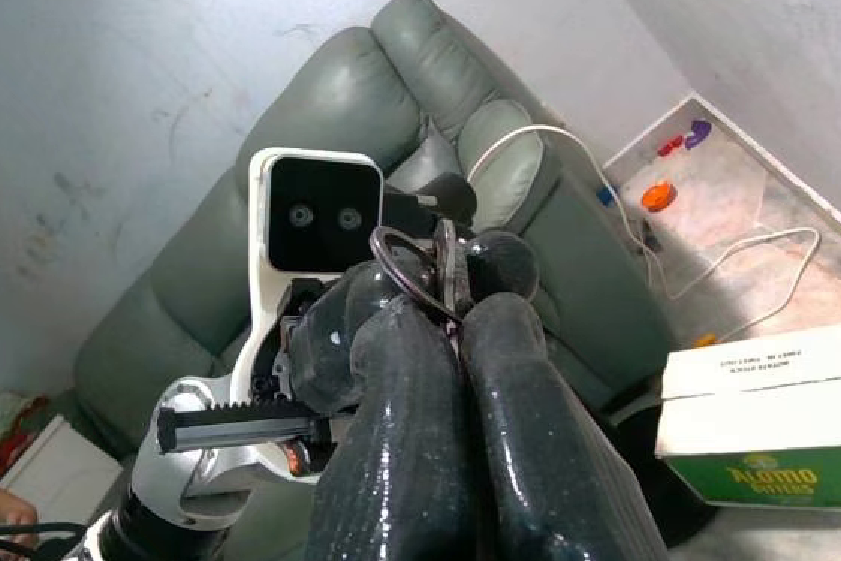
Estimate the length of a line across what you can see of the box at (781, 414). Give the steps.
Actual size ~ 23.3 cm
Opposite edges: (781, 335), (781, 506)
Apparent size = 506 - 335 = 171 px
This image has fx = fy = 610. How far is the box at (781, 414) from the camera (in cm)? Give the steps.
Depth = focal length * actual size / apparent size = 610 * 23.3 / 171 = 83.1 cm
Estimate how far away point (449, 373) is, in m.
0.077
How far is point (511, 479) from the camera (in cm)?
6.1
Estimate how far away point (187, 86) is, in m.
1.238
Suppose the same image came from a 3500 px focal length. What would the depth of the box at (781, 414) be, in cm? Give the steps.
Depth = focal length * actual size / apparent size = 3500 * 23.3 / 171 = 476.9 cm
